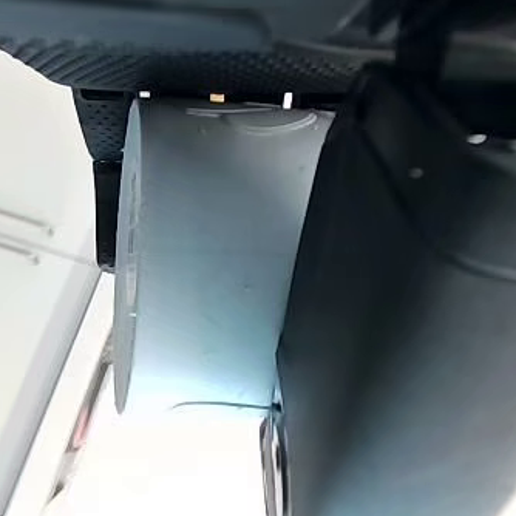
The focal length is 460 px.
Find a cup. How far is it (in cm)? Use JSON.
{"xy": [206, 264], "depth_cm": 7.4}
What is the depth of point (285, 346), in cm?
7.4
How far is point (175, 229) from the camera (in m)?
0.074
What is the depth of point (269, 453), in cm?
7.9
